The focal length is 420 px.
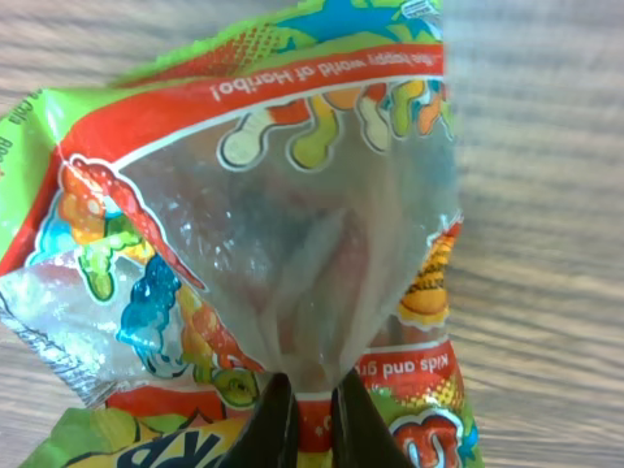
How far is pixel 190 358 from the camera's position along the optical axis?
10.5 cm

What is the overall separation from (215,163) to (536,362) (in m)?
0.141

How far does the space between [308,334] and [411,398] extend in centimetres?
3.4

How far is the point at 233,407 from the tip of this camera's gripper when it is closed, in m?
0.023

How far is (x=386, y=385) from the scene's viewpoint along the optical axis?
0.104m

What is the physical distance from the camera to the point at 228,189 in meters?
0.097

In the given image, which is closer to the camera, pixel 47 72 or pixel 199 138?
pixel 199 138

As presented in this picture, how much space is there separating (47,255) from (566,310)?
0.543ft

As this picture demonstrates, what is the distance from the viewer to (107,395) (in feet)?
0.355

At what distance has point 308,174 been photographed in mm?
99

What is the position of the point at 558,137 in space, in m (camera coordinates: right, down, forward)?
(0.076, -0.030, 0.128)

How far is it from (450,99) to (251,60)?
0.060 metres

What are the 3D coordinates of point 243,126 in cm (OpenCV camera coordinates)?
(-1.6, -2.5, 9.7)

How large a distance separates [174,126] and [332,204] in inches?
1.57

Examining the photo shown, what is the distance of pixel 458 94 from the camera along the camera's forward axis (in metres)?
0.125

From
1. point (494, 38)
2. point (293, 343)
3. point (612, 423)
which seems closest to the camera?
point (293, 343)

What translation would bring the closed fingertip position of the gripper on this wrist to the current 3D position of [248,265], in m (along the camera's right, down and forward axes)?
(-0.015, -0.027, 0.003)

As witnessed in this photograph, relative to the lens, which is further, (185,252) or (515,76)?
(515,76)

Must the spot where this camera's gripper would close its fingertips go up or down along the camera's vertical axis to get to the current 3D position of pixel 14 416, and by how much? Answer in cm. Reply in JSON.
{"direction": "down", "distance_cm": 4.4}

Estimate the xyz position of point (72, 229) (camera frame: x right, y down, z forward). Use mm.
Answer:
(-58, -1, 102)

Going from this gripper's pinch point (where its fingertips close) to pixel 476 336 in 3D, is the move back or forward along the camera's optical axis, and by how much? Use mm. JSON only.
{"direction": "forward", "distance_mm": 62}

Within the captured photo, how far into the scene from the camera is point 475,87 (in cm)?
12.4

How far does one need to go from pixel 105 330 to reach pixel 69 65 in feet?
0.262

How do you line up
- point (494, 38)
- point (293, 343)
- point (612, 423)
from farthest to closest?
point (612, 423)
point (494, 38)
point (293, 343)

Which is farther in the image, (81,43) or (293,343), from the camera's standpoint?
(81,43)

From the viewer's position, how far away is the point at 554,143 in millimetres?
129

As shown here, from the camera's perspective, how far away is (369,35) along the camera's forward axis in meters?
0.106
